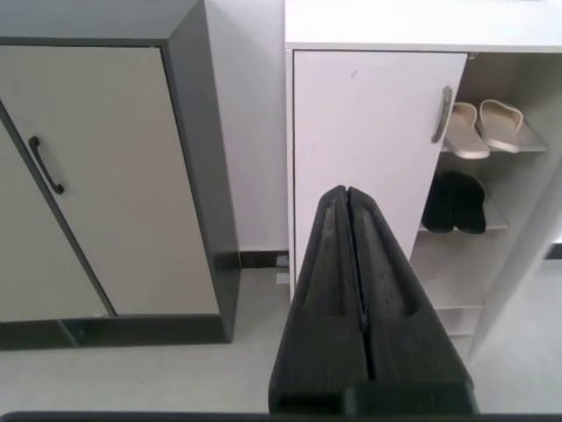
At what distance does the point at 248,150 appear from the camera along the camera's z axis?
1122 mm

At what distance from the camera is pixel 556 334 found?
1181mm

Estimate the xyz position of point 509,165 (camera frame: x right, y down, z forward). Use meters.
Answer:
(0.594, -0.118, 0.957)

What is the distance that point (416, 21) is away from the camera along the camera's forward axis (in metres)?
0.708

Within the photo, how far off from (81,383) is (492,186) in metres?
1.300

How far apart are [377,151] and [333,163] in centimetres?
8.8

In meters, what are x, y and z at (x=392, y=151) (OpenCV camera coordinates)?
(0.216, -0.114, 0.734)

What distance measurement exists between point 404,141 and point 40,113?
2.107ft

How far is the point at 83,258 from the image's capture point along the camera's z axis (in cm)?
94.3

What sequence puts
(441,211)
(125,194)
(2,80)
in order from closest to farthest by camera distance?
(2,80), (125,194), (441,211)

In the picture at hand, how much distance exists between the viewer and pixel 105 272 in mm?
979

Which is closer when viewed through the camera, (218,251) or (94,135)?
(94,135)

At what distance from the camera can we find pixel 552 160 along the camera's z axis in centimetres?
78.8

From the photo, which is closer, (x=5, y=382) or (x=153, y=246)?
(x=153, y=246)

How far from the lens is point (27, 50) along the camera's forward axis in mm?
628

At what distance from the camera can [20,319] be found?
1114 mm

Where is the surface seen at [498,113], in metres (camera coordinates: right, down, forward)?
(0.508, -0.230, 0.866)

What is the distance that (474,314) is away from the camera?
1.120m

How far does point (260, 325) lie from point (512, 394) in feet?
2.569

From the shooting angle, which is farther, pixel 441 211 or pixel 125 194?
pixel 441 211

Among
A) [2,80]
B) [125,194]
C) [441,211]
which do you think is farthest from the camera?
[441,211]

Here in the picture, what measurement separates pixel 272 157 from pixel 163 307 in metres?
0.511

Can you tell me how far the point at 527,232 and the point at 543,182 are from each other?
0.142 metres
